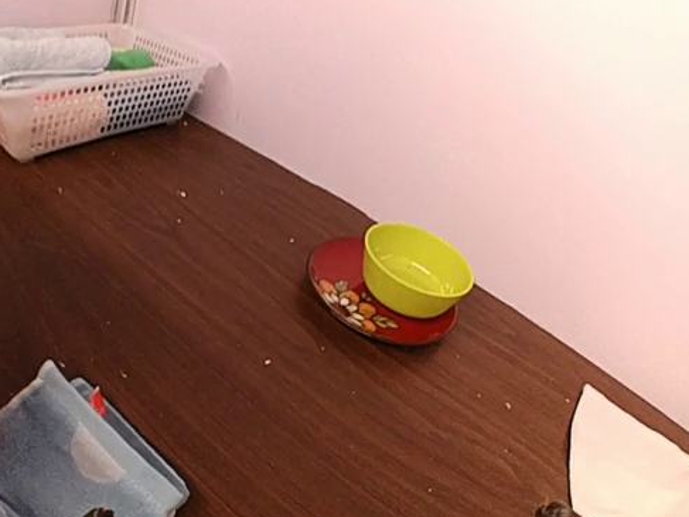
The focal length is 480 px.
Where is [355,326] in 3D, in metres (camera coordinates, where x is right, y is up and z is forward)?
(0.010, -0.059, 0.415)

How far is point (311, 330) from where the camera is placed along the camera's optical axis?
41.6 centimetres

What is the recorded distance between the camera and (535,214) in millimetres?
509

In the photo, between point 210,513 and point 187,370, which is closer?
point 210,513

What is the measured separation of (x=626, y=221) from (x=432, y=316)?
9.47 inches

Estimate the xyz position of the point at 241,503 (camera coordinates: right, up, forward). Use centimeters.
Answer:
(-6.3, -15.2, 26.7)

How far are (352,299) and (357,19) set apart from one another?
1.119 ft

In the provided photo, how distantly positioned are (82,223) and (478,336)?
0.42 metres

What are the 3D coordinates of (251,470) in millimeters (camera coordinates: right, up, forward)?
(-60, -138, 288)

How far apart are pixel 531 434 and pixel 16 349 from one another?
43.6 cm

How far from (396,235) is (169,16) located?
0.54 metres

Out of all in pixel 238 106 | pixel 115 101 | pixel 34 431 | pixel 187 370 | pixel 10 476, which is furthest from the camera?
pixel 238 106

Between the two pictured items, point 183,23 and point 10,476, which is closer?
point 10,476

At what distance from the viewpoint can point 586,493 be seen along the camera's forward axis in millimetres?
347

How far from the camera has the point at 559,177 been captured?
0.48 metres

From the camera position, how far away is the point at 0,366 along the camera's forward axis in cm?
27.5

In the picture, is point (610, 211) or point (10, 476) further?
point (610, 211)

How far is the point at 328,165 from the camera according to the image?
63.0 centimetres

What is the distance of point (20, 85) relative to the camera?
18.01 inches

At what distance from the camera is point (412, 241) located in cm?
50.0

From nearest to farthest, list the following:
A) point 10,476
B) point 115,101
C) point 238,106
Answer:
point 10,476
point 115,101
point 238,106

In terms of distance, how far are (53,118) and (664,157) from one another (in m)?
0.66

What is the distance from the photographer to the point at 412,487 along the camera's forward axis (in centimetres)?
31.5
